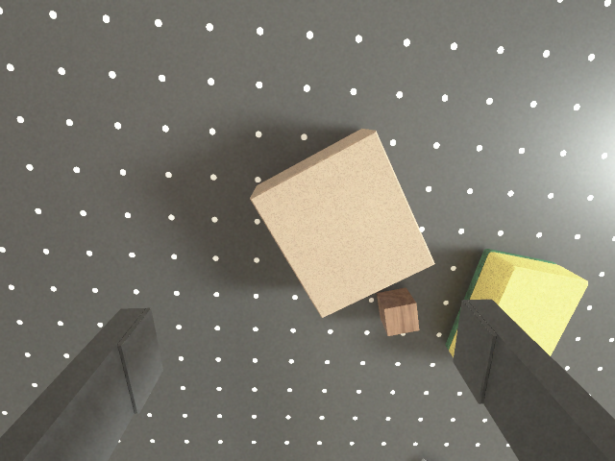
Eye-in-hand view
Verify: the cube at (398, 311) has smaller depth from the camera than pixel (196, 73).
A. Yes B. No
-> B
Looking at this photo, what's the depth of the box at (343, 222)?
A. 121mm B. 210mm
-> B
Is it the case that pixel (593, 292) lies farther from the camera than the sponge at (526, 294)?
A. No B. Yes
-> B
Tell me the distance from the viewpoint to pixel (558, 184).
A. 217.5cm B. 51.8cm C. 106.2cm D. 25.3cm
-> D
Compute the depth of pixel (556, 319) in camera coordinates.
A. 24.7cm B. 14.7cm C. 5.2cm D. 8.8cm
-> A
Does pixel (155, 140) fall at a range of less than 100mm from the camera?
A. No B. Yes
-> A
